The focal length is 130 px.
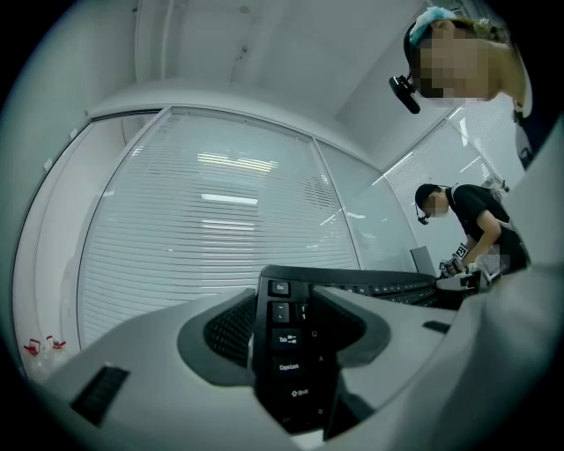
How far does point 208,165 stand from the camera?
21.87 inches

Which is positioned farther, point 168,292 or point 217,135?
point 217,135

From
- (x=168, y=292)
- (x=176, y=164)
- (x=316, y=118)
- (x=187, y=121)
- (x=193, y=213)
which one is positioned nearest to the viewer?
(x=168, y=292)

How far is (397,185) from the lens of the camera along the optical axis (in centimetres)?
141.1

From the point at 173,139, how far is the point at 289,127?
2.915ft

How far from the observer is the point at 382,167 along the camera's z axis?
1.549 meters

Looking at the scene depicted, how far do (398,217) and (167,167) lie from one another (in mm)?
1918

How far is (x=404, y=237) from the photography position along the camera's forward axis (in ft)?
3.434

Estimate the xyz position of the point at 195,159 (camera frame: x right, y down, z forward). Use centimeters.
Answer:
(-42.0, -31.5, 53.7)

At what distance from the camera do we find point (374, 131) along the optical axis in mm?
1596

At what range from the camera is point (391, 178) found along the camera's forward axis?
1.477m

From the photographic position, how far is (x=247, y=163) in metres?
0.661

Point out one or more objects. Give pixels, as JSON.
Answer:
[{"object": "keyboard", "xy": [286, 352]}]

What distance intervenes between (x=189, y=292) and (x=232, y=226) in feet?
0.877

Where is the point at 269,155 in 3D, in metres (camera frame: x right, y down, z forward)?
(-0.081, -0.431, 0.766)

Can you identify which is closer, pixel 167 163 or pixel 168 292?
pixel 168 292

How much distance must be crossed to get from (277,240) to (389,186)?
73.80 inches

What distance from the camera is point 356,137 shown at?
187.5 cm
